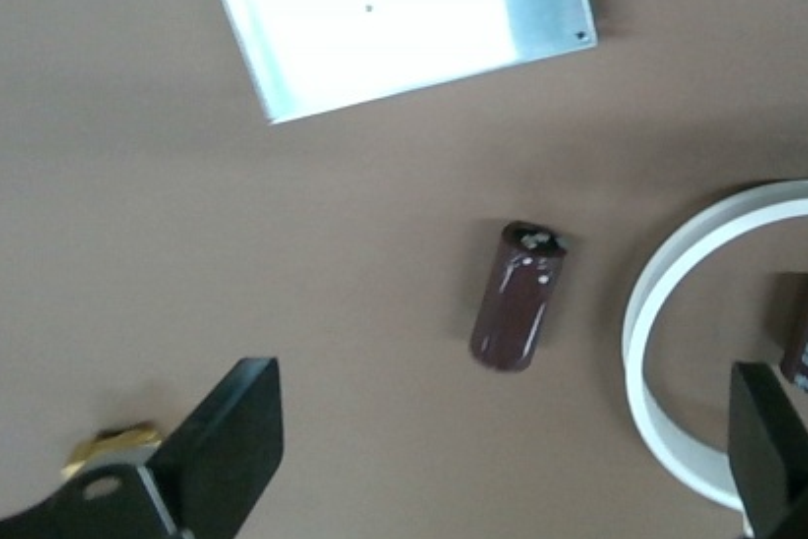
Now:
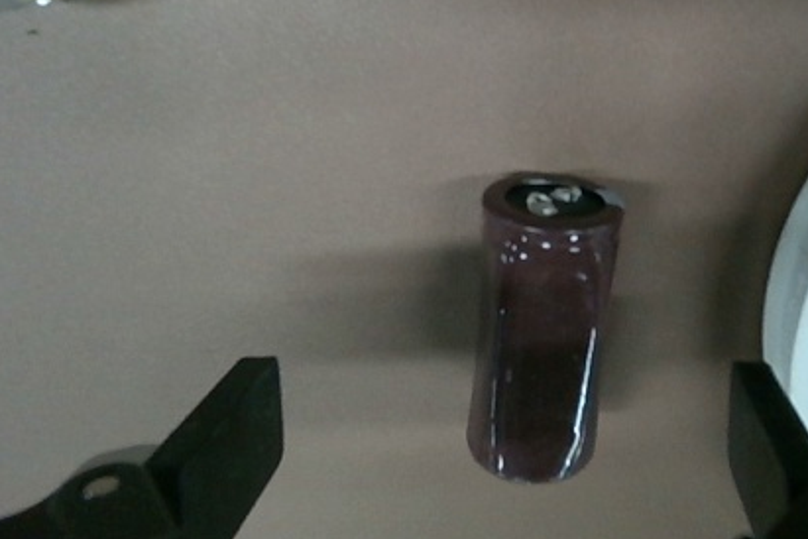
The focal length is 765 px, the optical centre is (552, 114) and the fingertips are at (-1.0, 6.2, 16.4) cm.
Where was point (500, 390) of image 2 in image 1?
[491, 325]
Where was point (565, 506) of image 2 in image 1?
[512, 389]
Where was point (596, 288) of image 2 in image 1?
[548, 285]
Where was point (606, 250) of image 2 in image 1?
[555, 269]
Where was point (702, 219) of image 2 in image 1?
[605, 259]
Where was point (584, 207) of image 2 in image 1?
[549, 246]
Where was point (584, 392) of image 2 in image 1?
[532, 334]
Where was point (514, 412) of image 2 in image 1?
[496, 337]
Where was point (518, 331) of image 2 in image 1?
[506, 300]
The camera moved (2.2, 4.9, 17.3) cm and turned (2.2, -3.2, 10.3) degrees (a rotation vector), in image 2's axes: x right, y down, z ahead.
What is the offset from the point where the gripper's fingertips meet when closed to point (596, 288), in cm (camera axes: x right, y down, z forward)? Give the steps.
In image 1: (548, 285)
Lens distortion: small
Corrected for the turn = (548, 285) rotated by (-2.2, 3.2, -10.3) degrees = (624, 310)
Parallax in x = 624 - 596 = 28 px
Pixels from centre = 624 - 552 = 72 px
Depth = (focal length * move right - pixels from centre * move ahead) / parallax = (765 * 2.2 - 72 * 17.3) / 28 = (1683 - 1245.6) / 28 = 437.4 / 28 = 15.6 cm
Right of the camera = (x - centre x) * depth / focal length = (596 - 552) * 15.6 / 765 = 0.9 cm
Down from the camera = (y - centre y) * depth / focal length = (288 - 114) * 15.6 / 765 = 3.5 cm
From the fingertips = (right, down, depth) - fingertips = (0.9, 3.5, 15.6) - (-1.0, 6.2, 16.4) = (1.9, -2.7, -0.8) cm
Between the fingers? no
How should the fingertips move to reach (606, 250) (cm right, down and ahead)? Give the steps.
In image 1: (555, 269)
Lens distortion: small
Corrected for the turn = (555, 269) rotated by (-2.2, 3.2, -10.3) degrees = (628, 293)
Parallax in y = 293 - 250 = 43 px
Pixels from centre = 293 - 114 = 179 px
Depth = (focal length * move down - pixels from centre * move ahead) / parallax = (765 * 4.9 - 179 * 17.3) / 43 = (3748.5 - 3096.7) / 43 = 651.8 / 43 = 15.2 cm
Right of the camera = (x - centre x) * depth / focal length = (606 - 552) * 15.2 / 765 = 1.1 cm
Down from the camera = (y - centre y) * depth / focal length = (250 - 114) * 15.2 / 765 = 2.7 cm
From the fingertips = (right, down, depth) - fingertips = (1.1, 2.7, 15.2) - (-1.0, 6.2, 16.4) = (2.1, -3.5, -1.2) cm
Between the fingers? no
